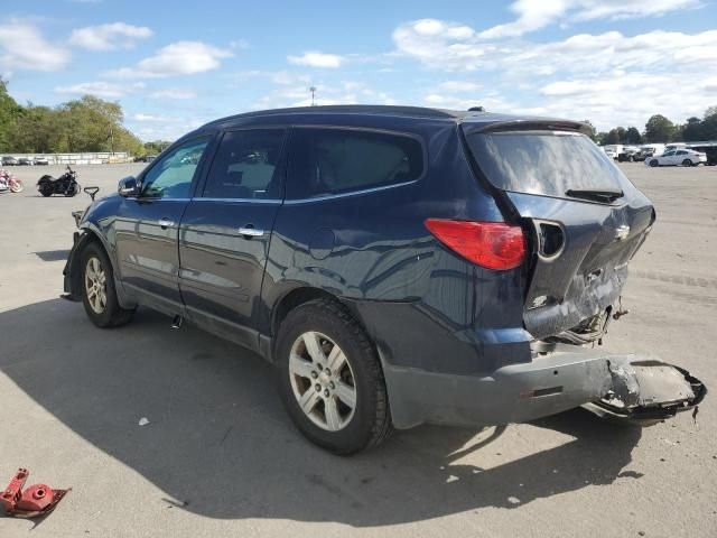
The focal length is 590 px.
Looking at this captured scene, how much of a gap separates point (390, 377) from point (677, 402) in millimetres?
1604

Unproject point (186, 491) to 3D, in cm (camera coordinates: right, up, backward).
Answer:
(-85, -110, -295)

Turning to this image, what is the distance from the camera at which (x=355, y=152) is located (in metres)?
3.25

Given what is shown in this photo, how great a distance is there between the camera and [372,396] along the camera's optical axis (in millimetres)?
2988

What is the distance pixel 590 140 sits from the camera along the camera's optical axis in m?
3.52

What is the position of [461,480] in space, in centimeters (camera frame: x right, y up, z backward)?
(53, -108, -305)

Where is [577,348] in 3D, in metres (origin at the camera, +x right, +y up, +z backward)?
(1.10, -0.40, -2.99)

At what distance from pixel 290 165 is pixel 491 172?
1305mm

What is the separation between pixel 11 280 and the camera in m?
7.68

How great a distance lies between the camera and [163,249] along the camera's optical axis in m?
4.47

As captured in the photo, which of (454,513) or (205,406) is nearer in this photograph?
(454,513)

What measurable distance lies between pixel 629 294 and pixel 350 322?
4755 millimetres

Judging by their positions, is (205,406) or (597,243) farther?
(205,406)

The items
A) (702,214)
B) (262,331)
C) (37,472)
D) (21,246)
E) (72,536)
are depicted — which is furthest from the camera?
(702,214)

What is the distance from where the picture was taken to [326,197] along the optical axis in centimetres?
326

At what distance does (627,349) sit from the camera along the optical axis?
4805 mm

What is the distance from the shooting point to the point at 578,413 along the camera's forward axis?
12.2 feet

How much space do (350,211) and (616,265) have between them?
164 cm

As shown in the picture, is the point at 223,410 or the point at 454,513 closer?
the point at 454,513

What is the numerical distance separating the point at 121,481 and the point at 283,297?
1.27 metres

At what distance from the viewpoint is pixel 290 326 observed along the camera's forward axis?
11.0ft

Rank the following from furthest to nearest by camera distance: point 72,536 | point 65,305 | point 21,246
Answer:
point 21,246 → point 65,305 → point 72,536

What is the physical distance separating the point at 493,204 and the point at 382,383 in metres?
1.04
